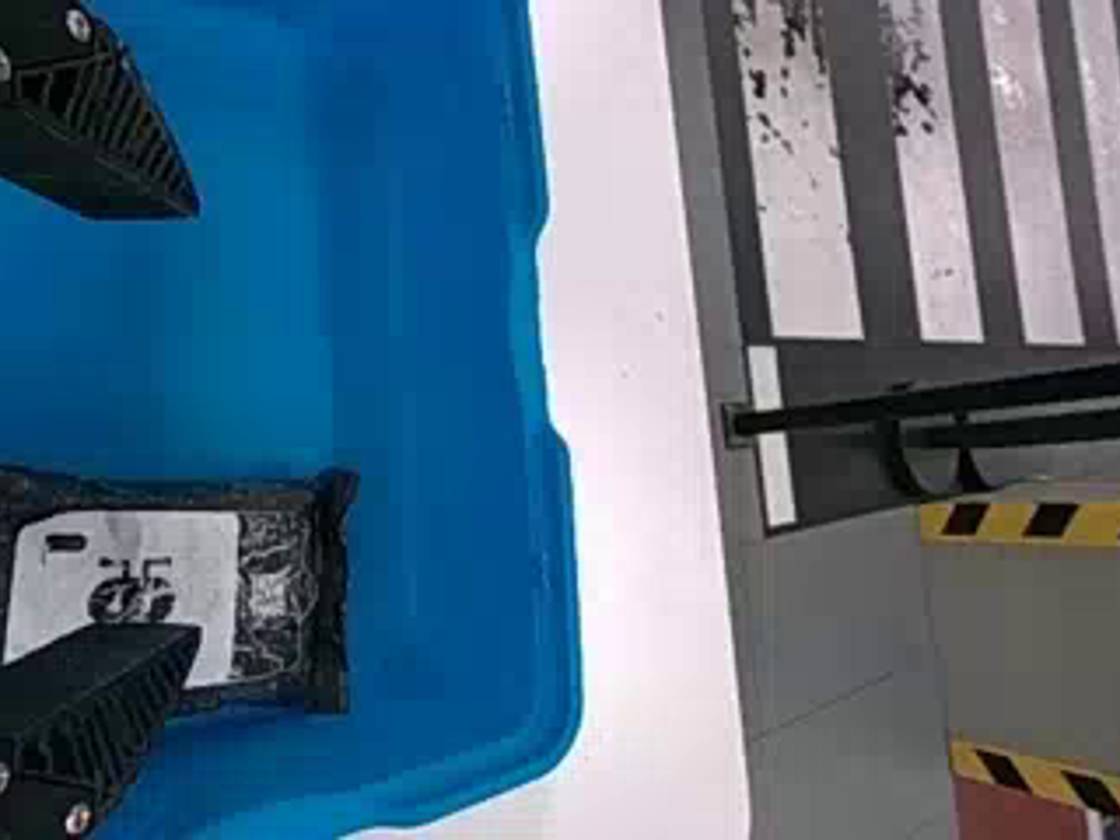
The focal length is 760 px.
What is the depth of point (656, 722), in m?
0.402
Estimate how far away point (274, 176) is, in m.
0.309
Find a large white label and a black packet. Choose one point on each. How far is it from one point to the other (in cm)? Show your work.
Large white label: at (117, 568), depth ≈ 22.9 cm
Black packet: at (64, 551), depth ≈ 22.2 cm
Difference across the image ≈ 1.4 cm
Depth difference = 22.9 - 22.2 = 0.7 cm
Total distance = sqrt(difference across the image^2 + depth difference^2) = sqrt(1.4^2 + 0.7^2) = 1.6 cm
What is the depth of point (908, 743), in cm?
186.4
